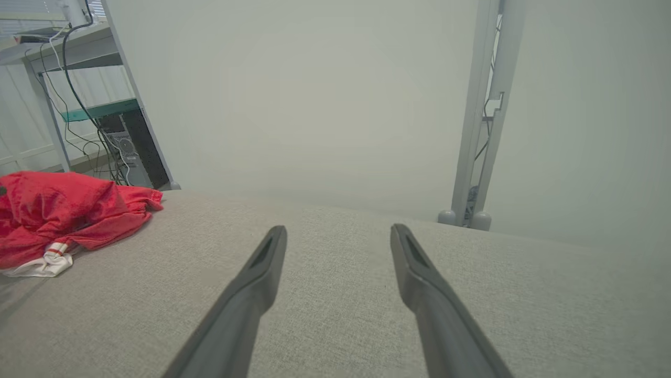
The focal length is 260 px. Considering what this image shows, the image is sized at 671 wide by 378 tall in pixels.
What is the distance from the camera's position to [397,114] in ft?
1.865

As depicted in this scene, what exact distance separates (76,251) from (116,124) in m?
1.348

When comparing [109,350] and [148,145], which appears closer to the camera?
[109,350]

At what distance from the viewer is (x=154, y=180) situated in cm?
155.6

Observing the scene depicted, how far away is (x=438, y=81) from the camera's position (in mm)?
509

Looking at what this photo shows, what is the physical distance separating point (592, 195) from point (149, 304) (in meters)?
0.749

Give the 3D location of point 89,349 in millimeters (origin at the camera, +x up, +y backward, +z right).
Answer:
(-120, -216, -214)

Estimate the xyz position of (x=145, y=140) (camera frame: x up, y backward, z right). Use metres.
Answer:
(0.416, -1.478, -1.099)

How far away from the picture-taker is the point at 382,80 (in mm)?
548

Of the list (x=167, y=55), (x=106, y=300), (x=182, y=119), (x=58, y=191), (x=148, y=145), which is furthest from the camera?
(x=148, y=145)

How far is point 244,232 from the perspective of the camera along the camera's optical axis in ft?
1.191

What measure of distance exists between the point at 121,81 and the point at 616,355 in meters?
3.229

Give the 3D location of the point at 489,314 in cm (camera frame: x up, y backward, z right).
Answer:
(-8.6, -21.3, 12.9)

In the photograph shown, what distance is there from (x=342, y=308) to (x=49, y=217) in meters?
0.405

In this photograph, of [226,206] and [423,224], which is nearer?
[423,224]

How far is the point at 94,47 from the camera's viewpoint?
2.737 ft

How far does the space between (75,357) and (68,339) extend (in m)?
0.029

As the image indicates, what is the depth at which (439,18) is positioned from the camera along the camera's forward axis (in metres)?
0.462

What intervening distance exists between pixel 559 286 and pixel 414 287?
0.252 metres

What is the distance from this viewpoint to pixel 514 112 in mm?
490

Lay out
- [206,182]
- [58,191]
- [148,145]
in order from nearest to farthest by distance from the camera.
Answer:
[58,191]
[206,182]
[148,145]

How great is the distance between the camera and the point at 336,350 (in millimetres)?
195
